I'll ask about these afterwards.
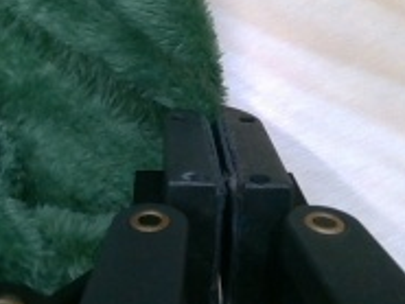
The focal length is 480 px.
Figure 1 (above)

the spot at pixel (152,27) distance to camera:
93 mm
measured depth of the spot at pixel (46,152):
94 mm
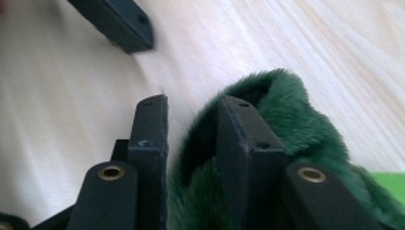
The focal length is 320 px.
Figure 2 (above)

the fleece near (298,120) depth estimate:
93 mm
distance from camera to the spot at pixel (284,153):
73 mm
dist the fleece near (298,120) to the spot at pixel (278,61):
53 mm
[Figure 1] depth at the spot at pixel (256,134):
88 mm
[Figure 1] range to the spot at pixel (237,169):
78 mm
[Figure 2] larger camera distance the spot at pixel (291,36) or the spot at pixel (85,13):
The spot at pixel (291,36)
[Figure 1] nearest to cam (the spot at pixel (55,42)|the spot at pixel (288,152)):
The spot at pixel (55,42)
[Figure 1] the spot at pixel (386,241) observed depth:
113 mm
